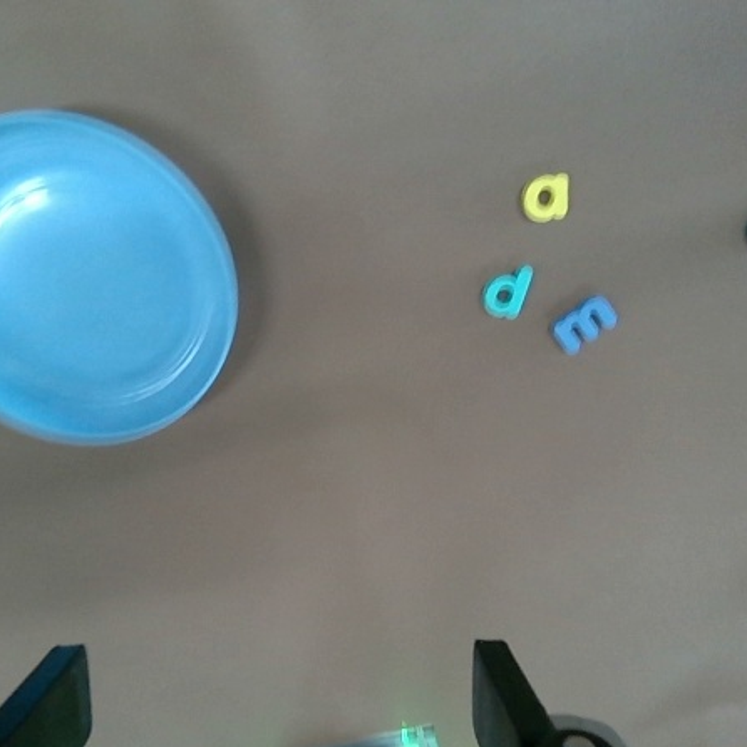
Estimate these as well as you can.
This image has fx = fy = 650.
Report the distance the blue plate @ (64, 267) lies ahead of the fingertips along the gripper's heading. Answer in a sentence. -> The gripper's remaining advance to be level with the blue plate is 24.3 cm.
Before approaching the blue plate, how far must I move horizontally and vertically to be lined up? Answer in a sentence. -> The planar move that aligns the end effector with the blue plate is 14.9 cm to the left and 12.8 cm up.
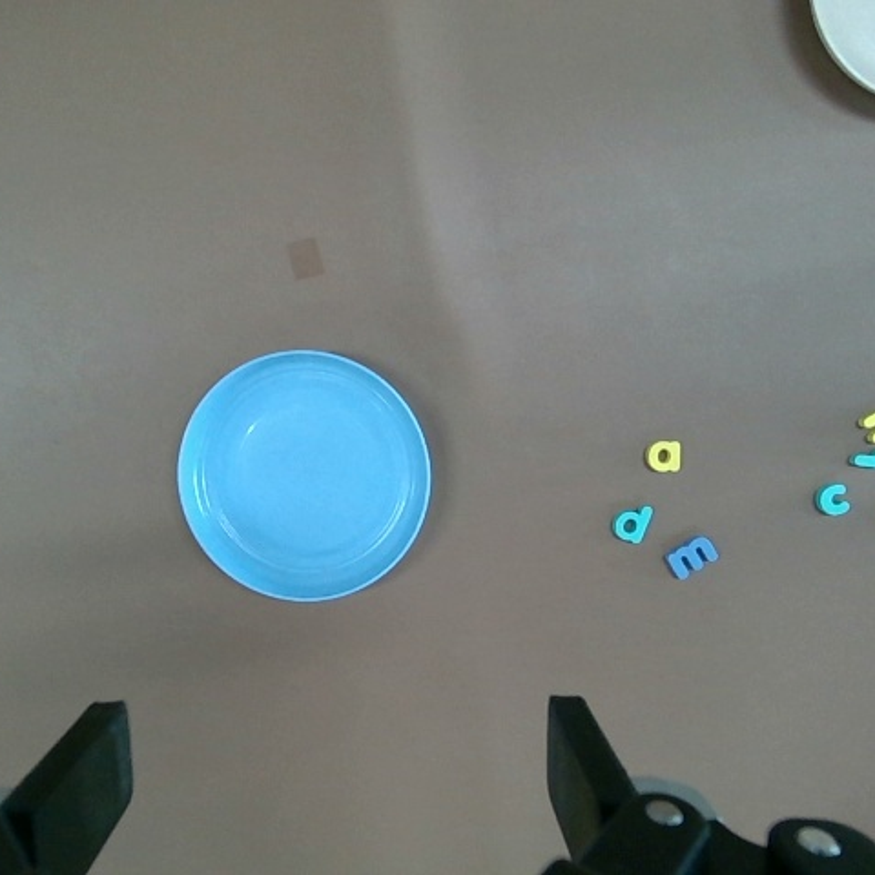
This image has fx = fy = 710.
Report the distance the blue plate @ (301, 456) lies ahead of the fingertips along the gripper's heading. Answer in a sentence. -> The gripper's remaining advance to be level with the blue plate is 40.9 cm.
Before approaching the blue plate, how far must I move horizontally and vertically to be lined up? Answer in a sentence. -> The planar move that aligns the end effector with the blue plate is 5.9 cm to the left and 1.7 cm up.
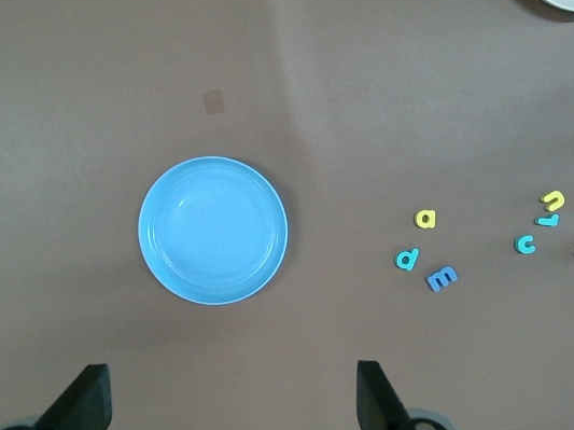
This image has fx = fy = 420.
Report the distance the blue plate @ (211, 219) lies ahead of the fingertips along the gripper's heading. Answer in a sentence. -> The gripper's remaining advance to be level with the blue plate is 40.9 cm.
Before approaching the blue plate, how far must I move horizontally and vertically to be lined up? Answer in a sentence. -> The planar move that aligns the end effector with the blue plate is 5.9 cm to the left and 1.7 cm up.
